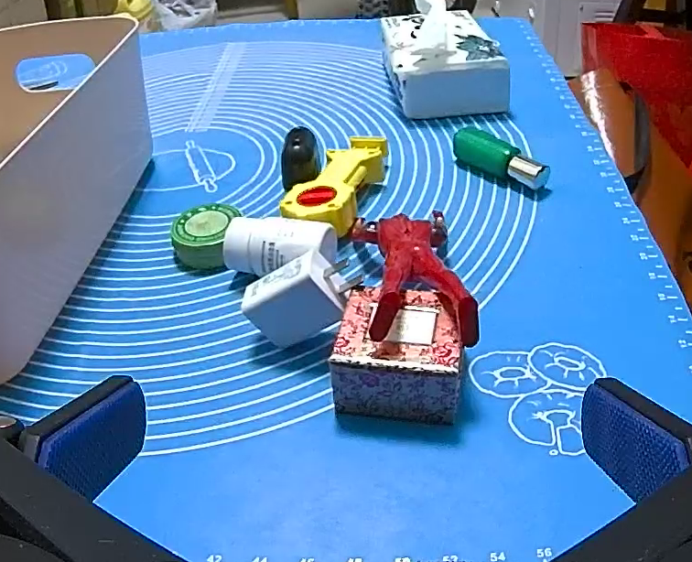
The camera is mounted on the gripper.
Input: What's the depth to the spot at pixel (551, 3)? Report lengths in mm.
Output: 1536 mm.
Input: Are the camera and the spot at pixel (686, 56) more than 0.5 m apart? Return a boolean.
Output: True
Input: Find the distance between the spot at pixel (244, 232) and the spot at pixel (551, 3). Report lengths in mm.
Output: 1431 mm.
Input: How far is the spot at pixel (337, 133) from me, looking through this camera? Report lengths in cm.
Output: 55.1 cm.
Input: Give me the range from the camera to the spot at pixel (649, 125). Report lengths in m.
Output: 0.810 m.
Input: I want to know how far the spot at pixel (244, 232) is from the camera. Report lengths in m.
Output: 0.395 m.
